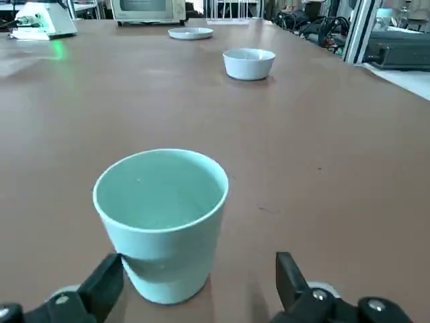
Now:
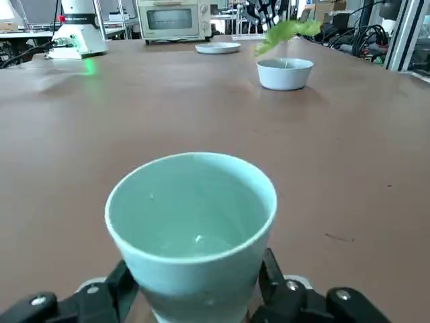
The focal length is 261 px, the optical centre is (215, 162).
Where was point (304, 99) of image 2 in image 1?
[266, 89]
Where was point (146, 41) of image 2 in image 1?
[119, 22]
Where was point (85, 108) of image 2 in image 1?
[57, 96]
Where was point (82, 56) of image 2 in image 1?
[50, 37]
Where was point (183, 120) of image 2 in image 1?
[152, 109]
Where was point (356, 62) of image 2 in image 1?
[320, 52]
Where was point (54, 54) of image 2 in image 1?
[18, 34]
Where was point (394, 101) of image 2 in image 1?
[343, 93]
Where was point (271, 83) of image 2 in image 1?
[236, 73]
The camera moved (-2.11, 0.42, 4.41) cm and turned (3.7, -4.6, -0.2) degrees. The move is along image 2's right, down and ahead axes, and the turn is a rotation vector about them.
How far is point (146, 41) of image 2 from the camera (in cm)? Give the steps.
In image 1: (119, 22)
Lens distortion: small
Without the rotation = (119, 22) rotated by (-3.7, 4.6, 0.2) degrees = (145, 46)
Disparity in y = 46 - 41 = 5 px, too small to triangulate
Depth by eye ≈ 135.0 cm
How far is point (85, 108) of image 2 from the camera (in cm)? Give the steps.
In image 1: (57, 96)
Lens distortion: small
Without the rotation = (57, 96) rotated by (-3.7, 4.6, 0.2) degrees = (86, 116)
Disparity in y = 116 - 108 = 8 px, too small to triangulate
Depth by eye ≈ 48.3 cm
